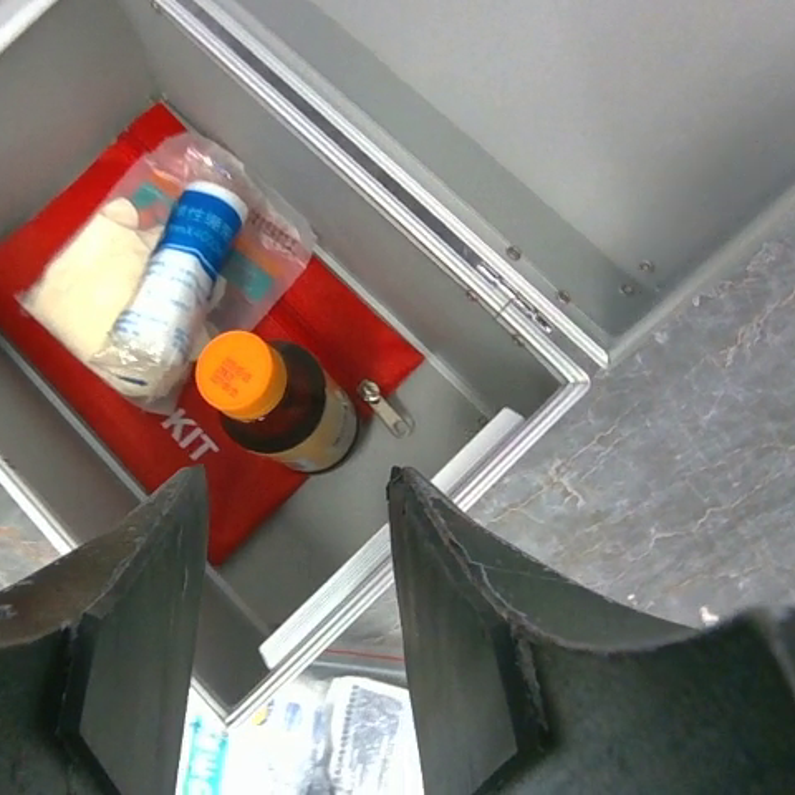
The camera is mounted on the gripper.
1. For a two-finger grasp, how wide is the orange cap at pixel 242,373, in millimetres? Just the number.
31
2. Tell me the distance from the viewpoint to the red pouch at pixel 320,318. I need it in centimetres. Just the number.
34.0
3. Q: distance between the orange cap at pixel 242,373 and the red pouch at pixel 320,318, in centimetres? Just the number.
10.4
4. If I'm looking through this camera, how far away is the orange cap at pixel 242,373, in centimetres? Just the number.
24.4
